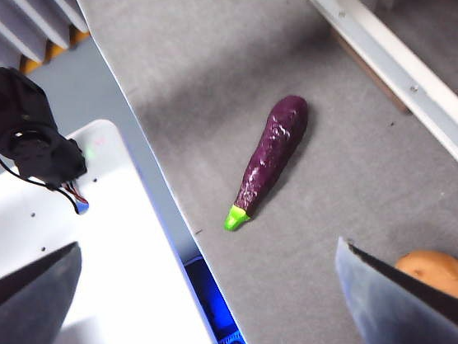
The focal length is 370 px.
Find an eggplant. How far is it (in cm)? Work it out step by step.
Position in the image: (287, 122)
Edges: (246, 220), (298, 96)
Span in the image = sqrt((298 - 246)**2 + (220 - 96)**2) = 134 px
Physical span ~ 15.0 cm
Depth = focal length * physical span / span in the image = 370 * 15.0 / 134 = 41.4 cm
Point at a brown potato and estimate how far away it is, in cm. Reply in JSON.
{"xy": [436, 269], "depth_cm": 31.2}
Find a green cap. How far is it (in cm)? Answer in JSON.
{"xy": [237, 217], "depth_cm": 40.0}
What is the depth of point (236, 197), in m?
0.427
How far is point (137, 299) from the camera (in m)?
0.412
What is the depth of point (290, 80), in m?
0.458
